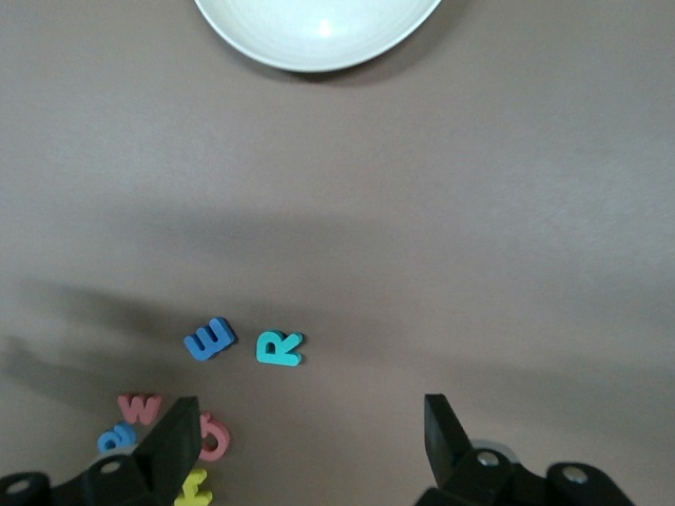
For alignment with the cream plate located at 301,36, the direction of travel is left.
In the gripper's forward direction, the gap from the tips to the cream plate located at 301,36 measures 15.4 cm.
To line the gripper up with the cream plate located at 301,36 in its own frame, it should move 1.6 cm to the left and 20.2 cm up.
